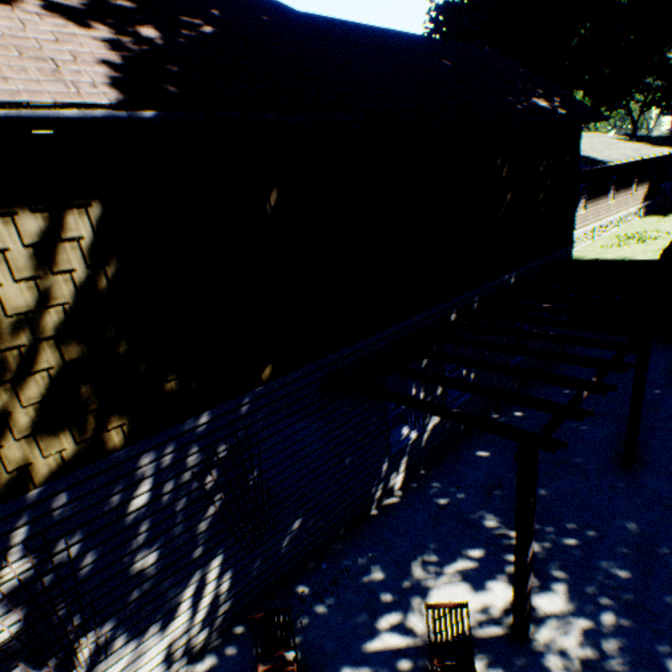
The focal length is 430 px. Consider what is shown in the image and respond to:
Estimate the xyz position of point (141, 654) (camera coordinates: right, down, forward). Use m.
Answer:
(-2.54, 4.14, 5.16)

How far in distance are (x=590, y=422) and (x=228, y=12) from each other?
36.8ft

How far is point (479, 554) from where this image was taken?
23.2 feet

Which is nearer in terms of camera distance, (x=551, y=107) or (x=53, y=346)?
(x=53, y=346)

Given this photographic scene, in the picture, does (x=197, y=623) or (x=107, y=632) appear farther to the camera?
(x=197, y=623)

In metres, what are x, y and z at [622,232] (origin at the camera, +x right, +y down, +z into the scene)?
(18.72, -6.70, 29.85)

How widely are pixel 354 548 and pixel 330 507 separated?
0.86 m

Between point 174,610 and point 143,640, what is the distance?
1.59ft

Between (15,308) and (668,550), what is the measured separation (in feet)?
31.1

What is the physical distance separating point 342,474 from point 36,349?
520cm

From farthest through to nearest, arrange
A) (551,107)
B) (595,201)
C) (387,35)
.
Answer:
(595,201) > (551,107) > (387,35)

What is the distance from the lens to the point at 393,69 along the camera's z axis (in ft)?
26.9

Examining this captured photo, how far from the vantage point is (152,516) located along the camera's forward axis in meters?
5.03

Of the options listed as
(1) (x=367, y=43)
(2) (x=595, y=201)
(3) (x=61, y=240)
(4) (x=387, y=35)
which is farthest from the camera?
(2) (x=595, y=201)

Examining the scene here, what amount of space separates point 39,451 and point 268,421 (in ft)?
9.41

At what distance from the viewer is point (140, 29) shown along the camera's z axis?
17.5ft

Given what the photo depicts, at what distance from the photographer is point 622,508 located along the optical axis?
7769mm

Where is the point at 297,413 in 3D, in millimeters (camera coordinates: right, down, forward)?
(-628, 1223, 6519)

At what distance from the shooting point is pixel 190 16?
6.30 meters

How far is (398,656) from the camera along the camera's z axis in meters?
5.58

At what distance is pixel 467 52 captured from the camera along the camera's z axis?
476 inches

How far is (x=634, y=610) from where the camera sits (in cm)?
597

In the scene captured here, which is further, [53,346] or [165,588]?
[165,588]
